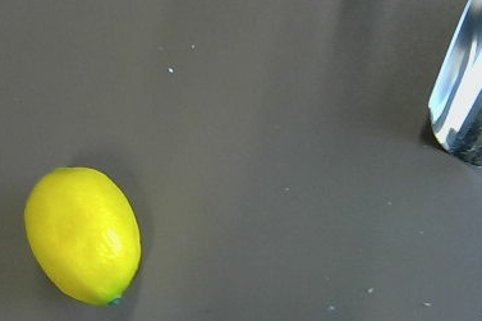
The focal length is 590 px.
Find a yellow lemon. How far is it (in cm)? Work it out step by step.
Pixel: (78, 218)
Edges: (82, 168), (82, 301)
Span in the image = 301 - 168 = 133 px
Actual span ≈ 8.0 cm
Depth = focal length × actual span / span in the image = 590 × 8.0 / 133 = 35.5 cm
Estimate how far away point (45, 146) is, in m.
0.425
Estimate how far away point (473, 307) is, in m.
0.363
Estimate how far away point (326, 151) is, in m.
0.397
